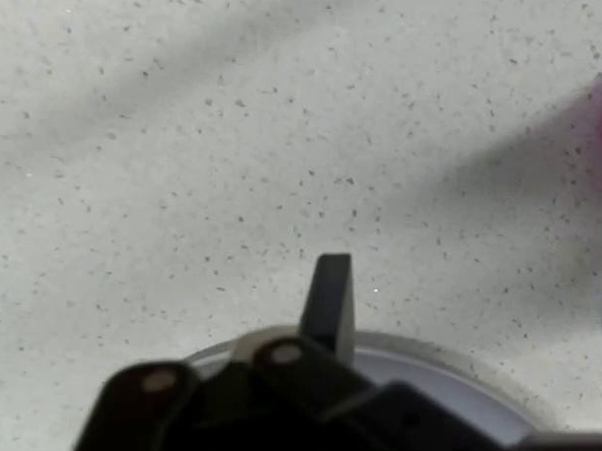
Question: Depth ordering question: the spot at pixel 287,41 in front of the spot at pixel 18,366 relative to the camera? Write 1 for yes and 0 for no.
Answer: 1

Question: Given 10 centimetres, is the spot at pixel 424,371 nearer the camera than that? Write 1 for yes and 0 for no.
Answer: 0

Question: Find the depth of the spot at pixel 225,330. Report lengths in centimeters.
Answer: 33.9 centimetres

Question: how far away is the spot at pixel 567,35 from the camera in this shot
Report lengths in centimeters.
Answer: 23.9 centimetres

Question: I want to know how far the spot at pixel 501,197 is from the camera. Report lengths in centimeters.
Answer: 27.5 centimetres

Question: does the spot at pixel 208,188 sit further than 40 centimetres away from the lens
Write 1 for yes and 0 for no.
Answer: 0

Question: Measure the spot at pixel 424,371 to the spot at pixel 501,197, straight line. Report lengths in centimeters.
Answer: 8.9 centimetres

